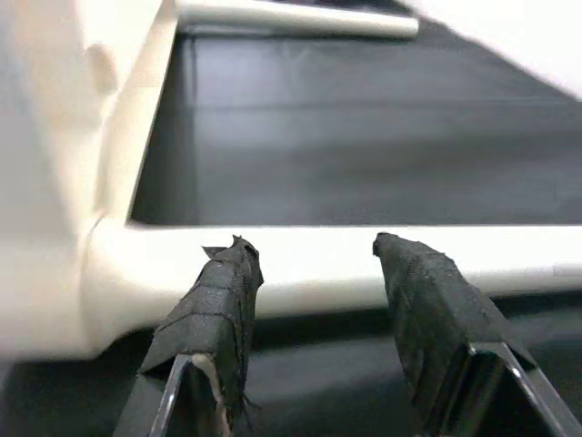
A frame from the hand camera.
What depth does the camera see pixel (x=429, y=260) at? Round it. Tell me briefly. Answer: Pixel (x=429, y=260) is at a depth of 8 cm.
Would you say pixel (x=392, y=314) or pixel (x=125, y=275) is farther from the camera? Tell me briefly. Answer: Of pixel (x=392, y=314) and pixel (x=125, y=275), the one farther from the camera is pixel (x=125, y=275).
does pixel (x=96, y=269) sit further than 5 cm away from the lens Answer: yes
